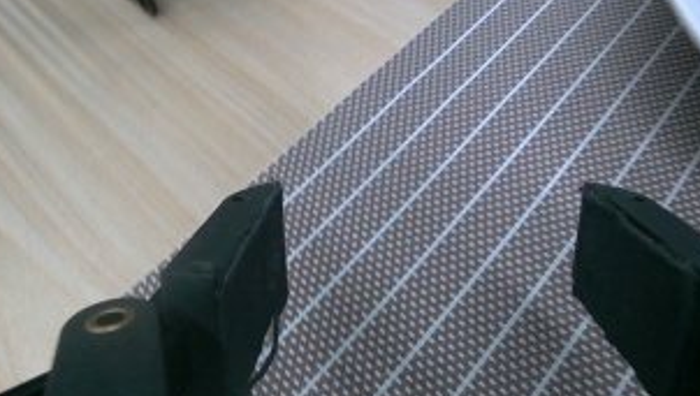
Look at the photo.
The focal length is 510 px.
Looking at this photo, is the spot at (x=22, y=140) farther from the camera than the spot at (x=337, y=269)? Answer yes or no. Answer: yes
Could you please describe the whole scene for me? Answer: Two dark gripper jaws reach in from the bottom of the view, with nothing held between them. Beneath them is a brownish-grey woven surface with pale stripes, next to a light wood-grain surface. Part of a pale object shows at the top right corner, and a small dark item is at the top left.
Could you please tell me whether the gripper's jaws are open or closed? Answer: They are open.
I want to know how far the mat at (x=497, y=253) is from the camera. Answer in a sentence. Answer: The camera is 4.9 inches from the mat at (x=497, y=253).
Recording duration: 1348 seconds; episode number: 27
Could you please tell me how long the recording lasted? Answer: 1348 seconds
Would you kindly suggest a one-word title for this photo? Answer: Gripper
